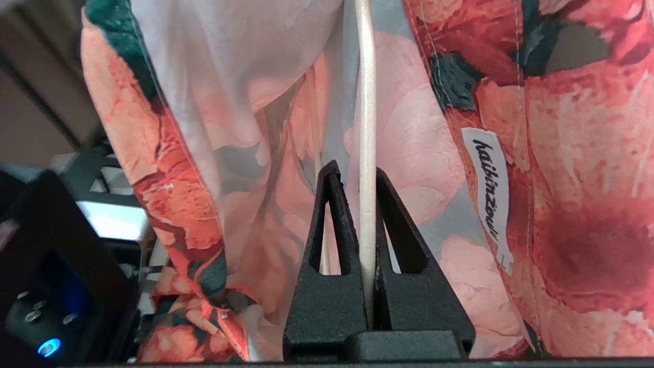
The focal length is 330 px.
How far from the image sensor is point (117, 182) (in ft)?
1.691

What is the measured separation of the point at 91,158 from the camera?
1.734 ft

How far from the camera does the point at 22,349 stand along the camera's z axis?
24.0 centimetres

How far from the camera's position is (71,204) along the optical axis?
269mm

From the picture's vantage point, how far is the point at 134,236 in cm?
44.6

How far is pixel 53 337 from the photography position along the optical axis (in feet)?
1.231

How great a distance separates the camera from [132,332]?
41.7 centimetres

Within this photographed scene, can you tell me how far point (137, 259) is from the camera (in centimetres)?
44.1

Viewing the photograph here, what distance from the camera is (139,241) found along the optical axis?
44.4cm
